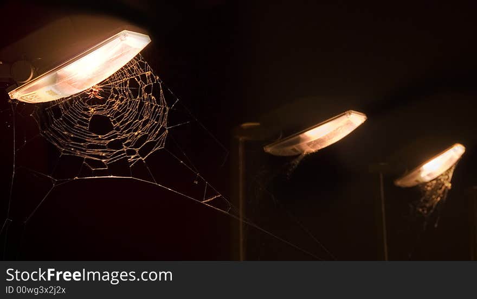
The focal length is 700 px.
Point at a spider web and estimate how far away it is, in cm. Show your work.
Position in the image: (434, 195)
Edges: (421, 215), (456, 163)
Size in the image = √((456 − 421)² + (215 − 163)²) = 63 px
Actual size ≈ 38.0 cm
Depth = focal length × actual size ÷ size in the image = 700 × 38.0 ÷ 63 = 422.2 cm
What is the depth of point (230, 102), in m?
3.216
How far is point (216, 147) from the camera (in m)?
3.112
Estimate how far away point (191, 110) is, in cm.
304.3
